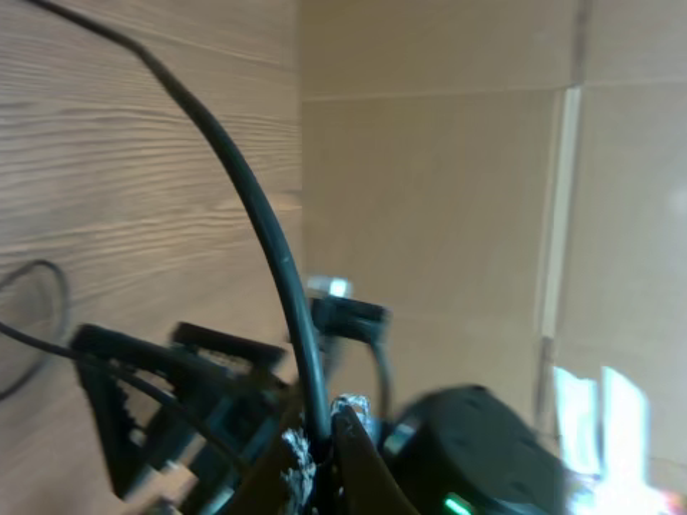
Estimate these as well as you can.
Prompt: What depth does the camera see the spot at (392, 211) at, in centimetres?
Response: It's roughly 82.1 centimetres from the lens.

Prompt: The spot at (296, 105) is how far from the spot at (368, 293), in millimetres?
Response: roughly 368 millimetres

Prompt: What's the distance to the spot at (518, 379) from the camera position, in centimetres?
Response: Looks like 79.2 centimetres.

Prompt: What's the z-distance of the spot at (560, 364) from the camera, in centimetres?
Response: 75.8 centimetres from the camera.

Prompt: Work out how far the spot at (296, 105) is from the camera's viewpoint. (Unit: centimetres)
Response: Looks like 83.3 centimetres.

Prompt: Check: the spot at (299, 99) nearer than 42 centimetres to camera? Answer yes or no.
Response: No

